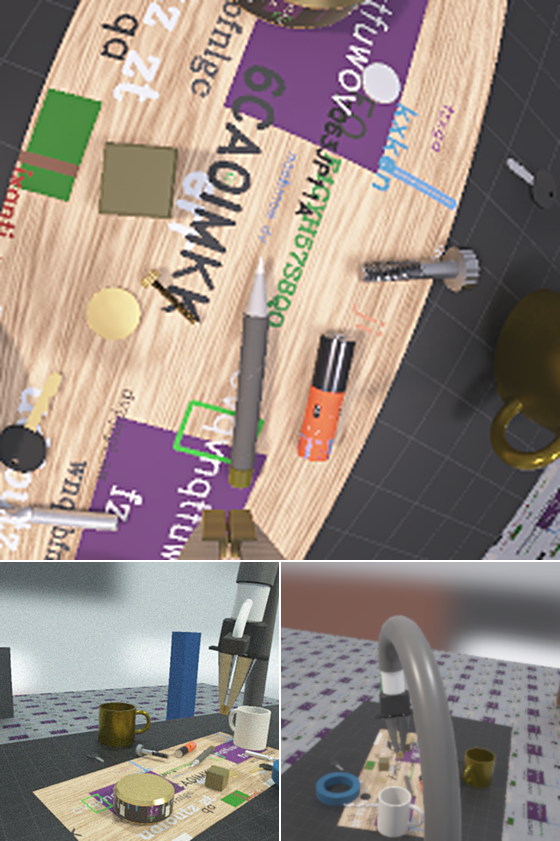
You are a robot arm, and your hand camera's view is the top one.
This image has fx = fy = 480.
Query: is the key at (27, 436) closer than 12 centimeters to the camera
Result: No.
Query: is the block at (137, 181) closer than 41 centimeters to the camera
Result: Yes.
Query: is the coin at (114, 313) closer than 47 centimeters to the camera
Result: Yes.
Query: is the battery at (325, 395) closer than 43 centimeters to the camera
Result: Yes.
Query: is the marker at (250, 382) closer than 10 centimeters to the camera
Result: No.
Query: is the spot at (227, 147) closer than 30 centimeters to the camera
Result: Yes.
